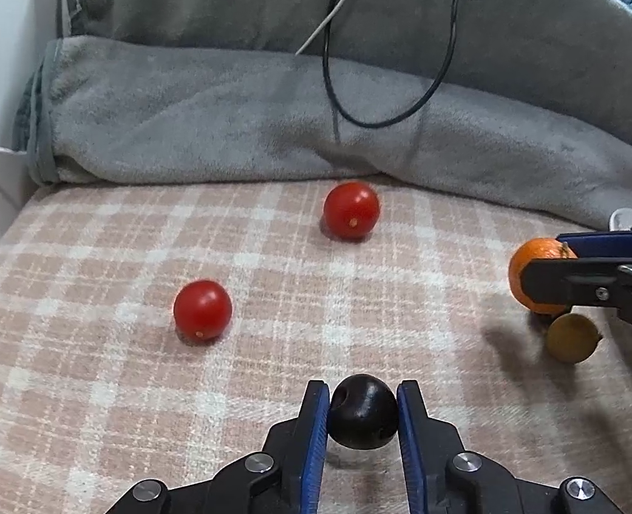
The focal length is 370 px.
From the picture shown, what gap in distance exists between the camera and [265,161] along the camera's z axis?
0.231 meters

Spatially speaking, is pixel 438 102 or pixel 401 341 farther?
pixel 438 102

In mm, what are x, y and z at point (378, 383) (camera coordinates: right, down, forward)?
(19, 40, 113)

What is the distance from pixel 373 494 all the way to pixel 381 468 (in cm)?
1.1

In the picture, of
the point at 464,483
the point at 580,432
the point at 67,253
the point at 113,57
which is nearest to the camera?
the point at 464,483

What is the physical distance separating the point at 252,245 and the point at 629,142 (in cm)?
35.8

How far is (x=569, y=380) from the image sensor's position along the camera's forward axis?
154 millimetres

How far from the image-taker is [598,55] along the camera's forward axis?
0.685ft

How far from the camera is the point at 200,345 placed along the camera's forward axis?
0.151 metres

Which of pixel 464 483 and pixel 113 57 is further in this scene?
pixel 113 57

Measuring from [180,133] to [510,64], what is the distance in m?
0.243

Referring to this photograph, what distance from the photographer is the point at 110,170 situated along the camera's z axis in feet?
0.706

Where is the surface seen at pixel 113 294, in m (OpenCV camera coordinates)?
(-0.100, 0.016, 0.164)

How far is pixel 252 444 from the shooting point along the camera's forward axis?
0.403 ft

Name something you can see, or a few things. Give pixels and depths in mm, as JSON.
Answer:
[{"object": "pink-and-cream checked blanket", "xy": [67, 378], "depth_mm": 130}, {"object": "plush grey throw", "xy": [249, 93], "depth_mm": 226}, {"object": "tangerine", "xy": [540, 250], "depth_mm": 145}, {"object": "dull brown fruit", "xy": [572, 337], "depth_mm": 148}]

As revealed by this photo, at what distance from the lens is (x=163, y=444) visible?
0.386 ft

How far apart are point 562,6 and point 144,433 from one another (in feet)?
1.192

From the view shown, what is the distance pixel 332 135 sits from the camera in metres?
0.230
